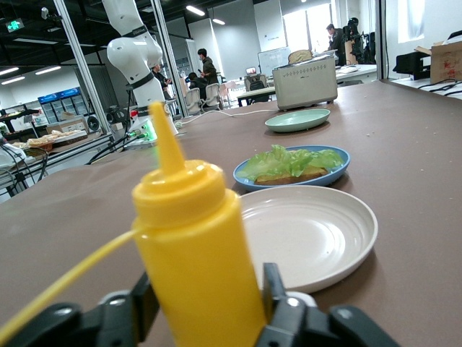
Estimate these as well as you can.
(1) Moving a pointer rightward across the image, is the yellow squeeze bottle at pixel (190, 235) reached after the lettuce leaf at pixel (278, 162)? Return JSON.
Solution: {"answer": "no"}
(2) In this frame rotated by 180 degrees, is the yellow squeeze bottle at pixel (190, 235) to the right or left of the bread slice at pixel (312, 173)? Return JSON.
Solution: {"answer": "right"}
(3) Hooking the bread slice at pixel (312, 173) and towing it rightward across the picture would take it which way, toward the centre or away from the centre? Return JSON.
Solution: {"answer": "away from the centre"}
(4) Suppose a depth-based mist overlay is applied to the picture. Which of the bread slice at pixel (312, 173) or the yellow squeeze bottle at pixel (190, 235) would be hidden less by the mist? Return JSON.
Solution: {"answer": "the yellow squeeze bottle"}
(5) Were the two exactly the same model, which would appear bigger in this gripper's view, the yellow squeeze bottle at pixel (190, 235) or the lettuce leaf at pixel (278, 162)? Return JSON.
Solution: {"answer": "the yellow squeeze bottle"}
